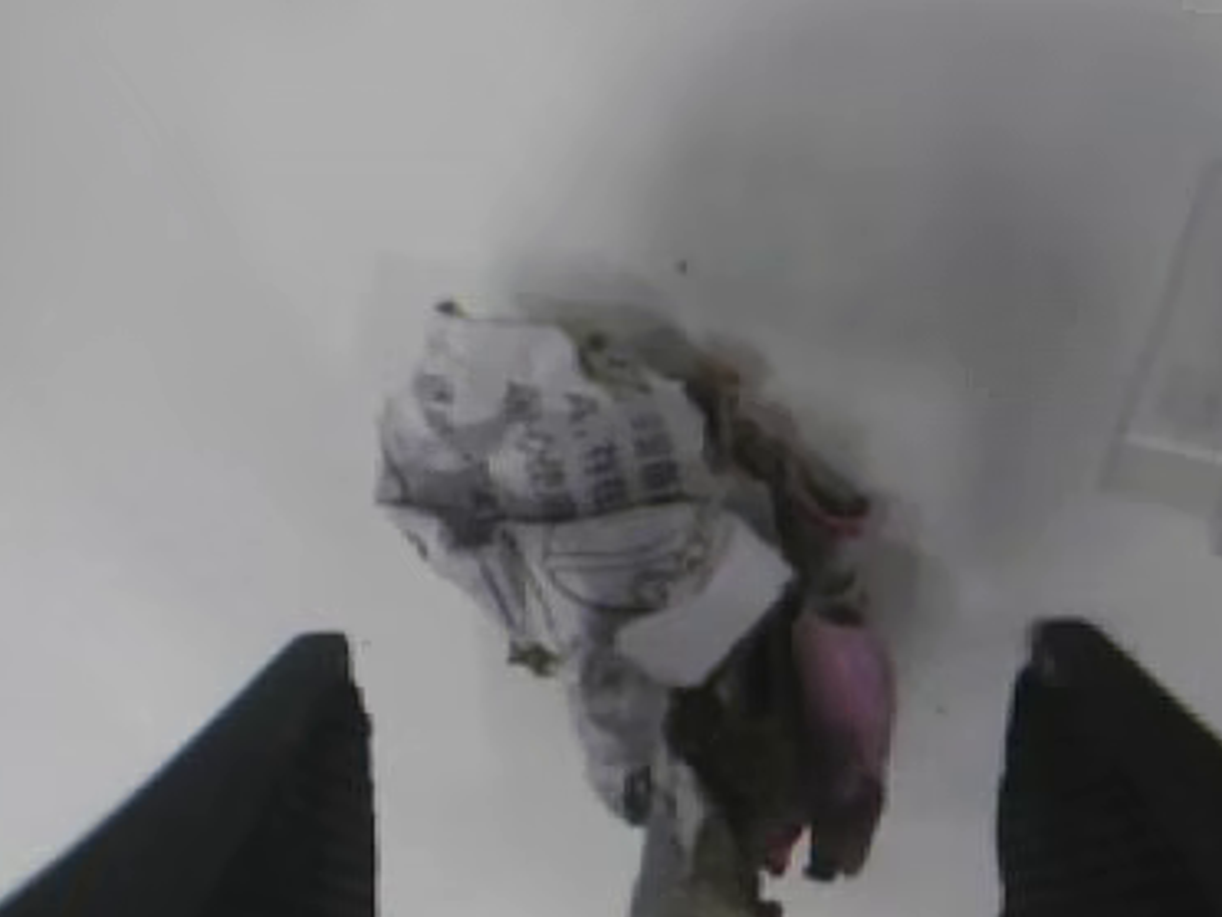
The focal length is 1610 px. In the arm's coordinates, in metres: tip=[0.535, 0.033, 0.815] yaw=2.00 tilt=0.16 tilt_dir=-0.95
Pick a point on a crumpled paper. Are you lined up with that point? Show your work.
Crumpled paper: pixel (638, 645)
Where the gripper would land: (677, 674)
Error right in the image ~ -0.003 m
Error up in the image ~ 0.003 m
Image right, in the arm's axes = (cos(yaw), sin(yaw)) = (cos(2.00), sin(2.00)) = (-0.416, 0.909)
Image up, in the arm's axes = (-sin(yaw), cos(yaw)) = (-0.909, -0.416)
Move = error right * image right + error up * image up = -0.003 * (-0.416, 0.909) + 0.003 * (-0.909, -0.416) = (-0.001, -0.004) m
New position = tip + move = (0.535, 0.033) + (-0.001, -0.004) = (0.534, 0.029) m
Length of the move = sqrt((-0.001)**2 + (-0.004)**2) = 0.004 m
Lined up (within 0.02 m)? 0.004 < 0.02, so yes
